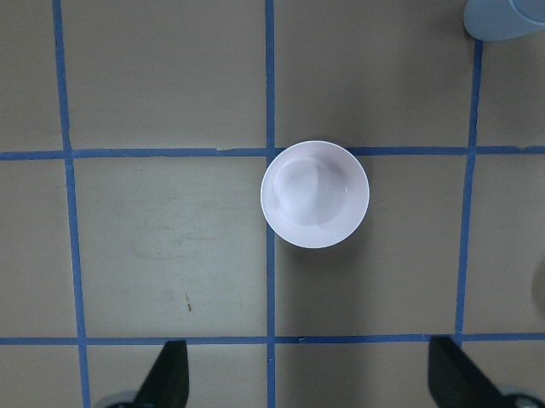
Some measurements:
Input: Distance of pixel [209, 194] from camera < 20 centimetres? True or false?
Output: False
Input: How far back from the lens is pixel [208, 313] in cm?
Output: 50.1 centimetres
Input: How far does pixel [381, 153] lie from the point of view of this shot in cm?
Output: 47.2 centimetres
